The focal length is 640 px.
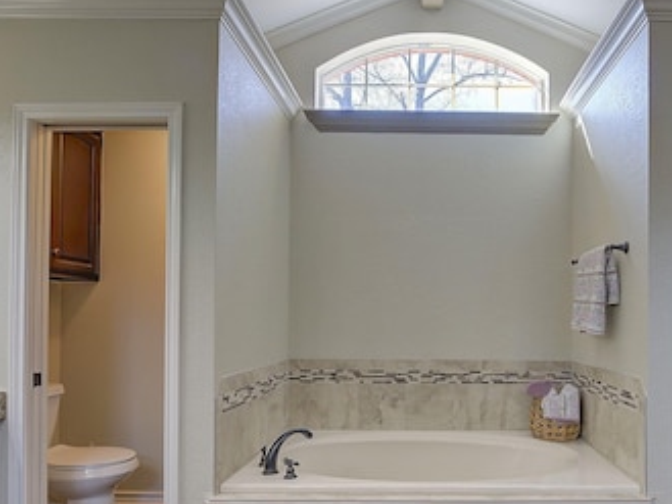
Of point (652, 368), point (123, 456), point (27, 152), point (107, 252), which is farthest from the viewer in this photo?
point (107, 252)

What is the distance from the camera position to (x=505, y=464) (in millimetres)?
3152

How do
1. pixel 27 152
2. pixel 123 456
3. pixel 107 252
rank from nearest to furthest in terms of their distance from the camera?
pixel 27 152 → pixel 123 456 → pixel 107 252

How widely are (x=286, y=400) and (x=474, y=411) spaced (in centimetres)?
107

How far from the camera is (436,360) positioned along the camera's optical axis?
11.7 feet

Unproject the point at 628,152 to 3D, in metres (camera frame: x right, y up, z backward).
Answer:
(1.27, 0.43, -2.66)

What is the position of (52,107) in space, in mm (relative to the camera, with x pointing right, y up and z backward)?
(-1100, 560, -2810)

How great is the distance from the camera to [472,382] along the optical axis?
3.52 metres

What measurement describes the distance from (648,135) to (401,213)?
1520 millimetres

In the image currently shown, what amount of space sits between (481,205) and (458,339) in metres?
0.78

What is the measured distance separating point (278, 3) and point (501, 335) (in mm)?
2161

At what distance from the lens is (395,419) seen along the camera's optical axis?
355 cm

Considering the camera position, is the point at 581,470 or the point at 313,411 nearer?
the point at 581,470

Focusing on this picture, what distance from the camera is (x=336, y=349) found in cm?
366

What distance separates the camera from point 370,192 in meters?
3.71

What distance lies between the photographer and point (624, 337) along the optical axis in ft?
8.66

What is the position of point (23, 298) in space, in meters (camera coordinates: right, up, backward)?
(-1.21, -0.20, -2.73)

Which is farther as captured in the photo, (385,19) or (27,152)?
(385,19)

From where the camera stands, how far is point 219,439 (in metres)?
2.59

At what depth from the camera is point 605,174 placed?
296 cm

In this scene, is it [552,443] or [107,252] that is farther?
[107,252]

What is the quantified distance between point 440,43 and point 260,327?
6.67ft

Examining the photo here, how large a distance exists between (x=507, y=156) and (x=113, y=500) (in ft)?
9.35
